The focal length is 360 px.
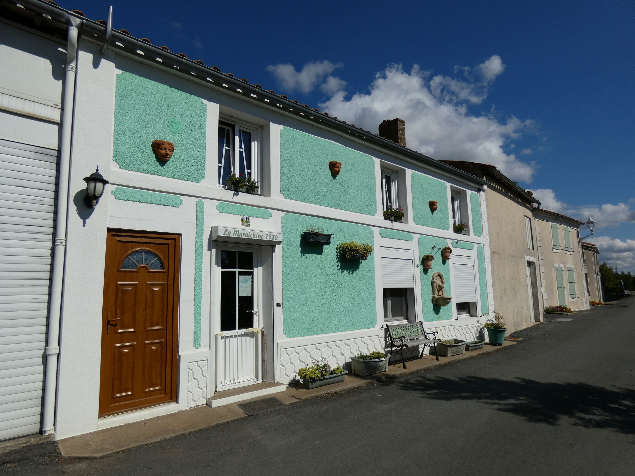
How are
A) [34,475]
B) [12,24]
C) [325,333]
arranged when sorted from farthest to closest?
[325,333], [12,24], [34,475]

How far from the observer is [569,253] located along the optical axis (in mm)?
22812

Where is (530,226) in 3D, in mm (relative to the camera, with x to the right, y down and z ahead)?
(10294, -559, 17562)

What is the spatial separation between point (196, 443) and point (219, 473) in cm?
83

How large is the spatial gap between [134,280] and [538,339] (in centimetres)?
1246

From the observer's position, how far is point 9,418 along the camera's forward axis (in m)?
4.14

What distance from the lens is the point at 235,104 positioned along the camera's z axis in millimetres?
6543

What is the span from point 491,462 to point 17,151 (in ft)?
21.4

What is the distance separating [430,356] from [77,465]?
25.9 ft

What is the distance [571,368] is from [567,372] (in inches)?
16.6

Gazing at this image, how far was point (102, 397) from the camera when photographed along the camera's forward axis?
4.67 metres

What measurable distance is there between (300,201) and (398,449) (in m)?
4.58

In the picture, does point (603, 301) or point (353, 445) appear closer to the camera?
point (353, 445)

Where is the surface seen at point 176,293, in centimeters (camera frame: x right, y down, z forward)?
(-211, 83, 542)

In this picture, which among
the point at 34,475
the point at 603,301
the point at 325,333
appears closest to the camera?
the point at 34,475

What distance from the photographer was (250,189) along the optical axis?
21.5ft

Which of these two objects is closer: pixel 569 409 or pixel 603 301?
pixel 569 409

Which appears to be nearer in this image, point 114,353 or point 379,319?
point 114,353

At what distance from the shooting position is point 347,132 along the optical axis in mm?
8367

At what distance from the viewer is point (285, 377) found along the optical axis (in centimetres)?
646

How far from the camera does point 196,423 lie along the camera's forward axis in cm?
482

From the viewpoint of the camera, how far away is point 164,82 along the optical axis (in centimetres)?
575

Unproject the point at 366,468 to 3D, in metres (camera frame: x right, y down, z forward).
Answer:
(0.50, 2.36, 3.71)
